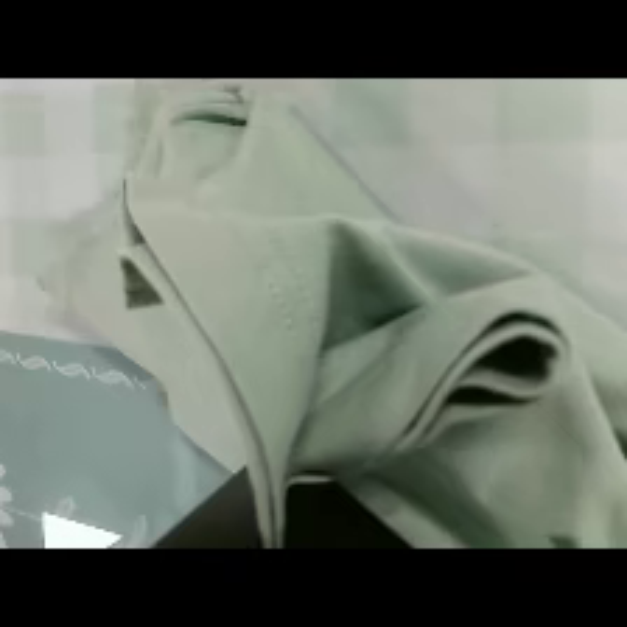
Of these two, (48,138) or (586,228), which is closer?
(586,228)

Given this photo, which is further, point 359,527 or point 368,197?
point 368,197

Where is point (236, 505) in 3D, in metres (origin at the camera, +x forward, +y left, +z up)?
(0.154, 0.009, -0.038)

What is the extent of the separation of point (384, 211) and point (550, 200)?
7.7 cm

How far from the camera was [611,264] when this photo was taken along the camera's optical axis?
284mm

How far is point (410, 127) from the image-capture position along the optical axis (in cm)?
31.6

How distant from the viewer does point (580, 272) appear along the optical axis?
0.290 metres

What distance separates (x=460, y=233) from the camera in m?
0.311

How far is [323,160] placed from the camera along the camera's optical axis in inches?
13.15

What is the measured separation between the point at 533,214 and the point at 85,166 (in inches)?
10.85

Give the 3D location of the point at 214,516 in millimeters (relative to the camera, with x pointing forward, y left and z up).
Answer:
(146, 13, -38)

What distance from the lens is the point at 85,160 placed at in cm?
41.6

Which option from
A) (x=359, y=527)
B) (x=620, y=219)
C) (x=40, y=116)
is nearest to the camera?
(x=359, y=527)

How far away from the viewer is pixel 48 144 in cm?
42.8

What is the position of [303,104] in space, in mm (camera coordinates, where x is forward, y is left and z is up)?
(338, -17, 128)

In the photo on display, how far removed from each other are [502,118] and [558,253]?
2.63 inches

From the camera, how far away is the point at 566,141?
28.4 centimetres

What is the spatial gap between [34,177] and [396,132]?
254mm

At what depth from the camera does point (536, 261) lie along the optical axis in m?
0.297

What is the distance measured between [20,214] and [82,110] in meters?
0.090

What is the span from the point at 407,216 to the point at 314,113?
2.93 inches

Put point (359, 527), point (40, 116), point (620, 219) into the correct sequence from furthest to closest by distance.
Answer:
point (40, 116) → point (620, 219) → point (359, 527)
